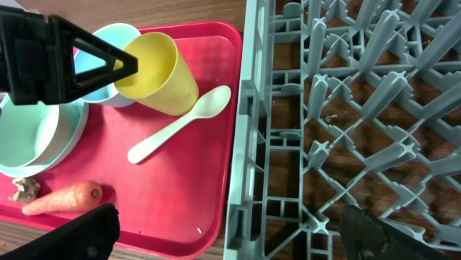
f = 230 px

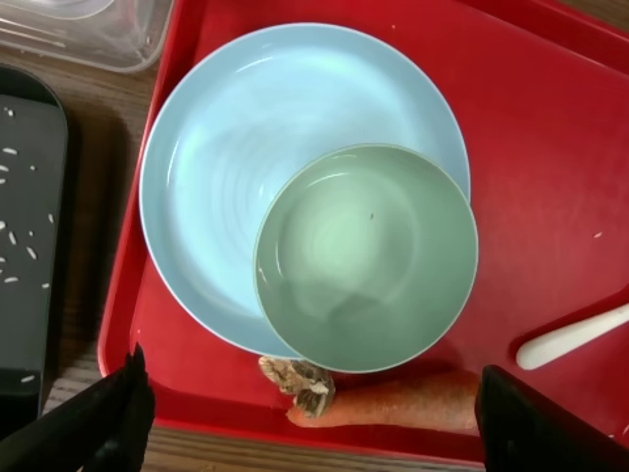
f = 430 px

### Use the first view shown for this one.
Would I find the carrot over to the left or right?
left

